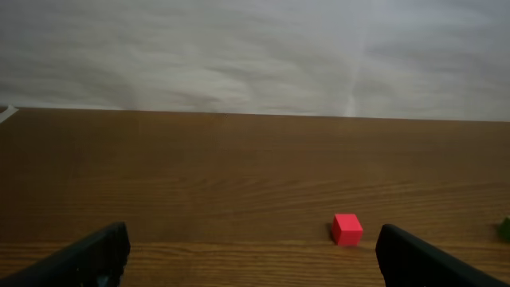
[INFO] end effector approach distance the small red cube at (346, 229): 15.9 centimetres
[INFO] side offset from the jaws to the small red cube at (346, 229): Right by 10.2 centimetres
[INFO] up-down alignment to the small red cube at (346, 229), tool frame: Down by 14.8 centimetres
